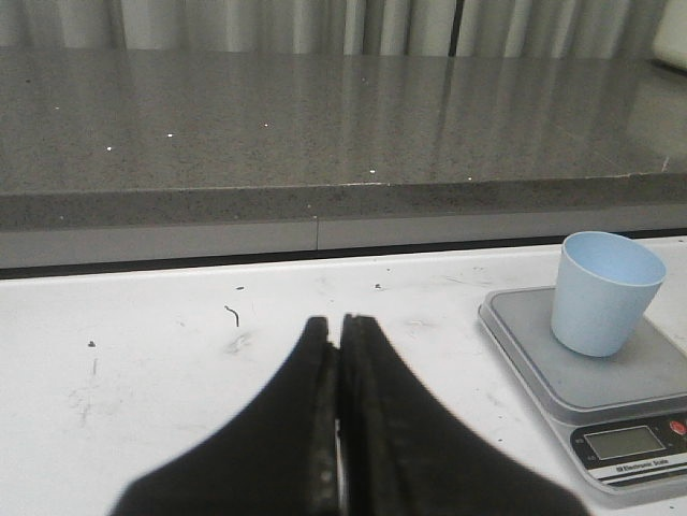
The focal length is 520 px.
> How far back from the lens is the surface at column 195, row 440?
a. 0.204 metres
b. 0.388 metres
b.
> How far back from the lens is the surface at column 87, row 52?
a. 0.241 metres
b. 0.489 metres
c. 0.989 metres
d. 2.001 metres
c.
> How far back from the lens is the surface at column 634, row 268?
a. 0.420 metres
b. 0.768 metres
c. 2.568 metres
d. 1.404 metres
a.
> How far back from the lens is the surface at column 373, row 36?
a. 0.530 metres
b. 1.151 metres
b.
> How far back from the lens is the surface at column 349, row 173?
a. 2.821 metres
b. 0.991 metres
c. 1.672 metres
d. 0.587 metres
d.
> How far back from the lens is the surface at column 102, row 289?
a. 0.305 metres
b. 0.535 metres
b.
